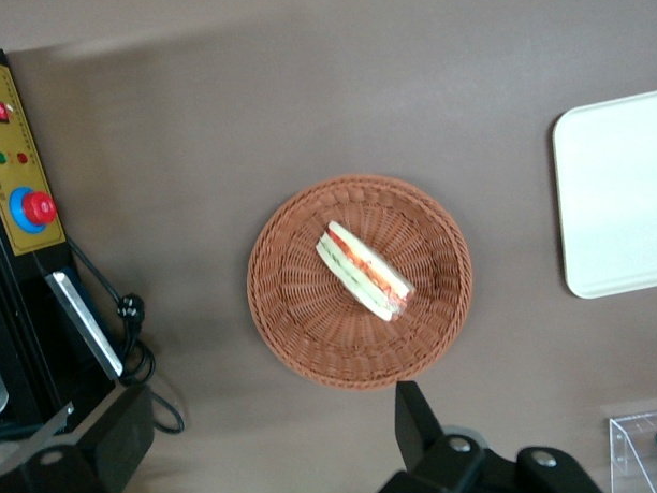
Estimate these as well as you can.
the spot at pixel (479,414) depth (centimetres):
63.6
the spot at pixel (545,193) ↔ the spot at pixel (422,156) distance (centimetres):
17.9
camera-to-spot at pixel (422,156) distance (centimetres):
56.3
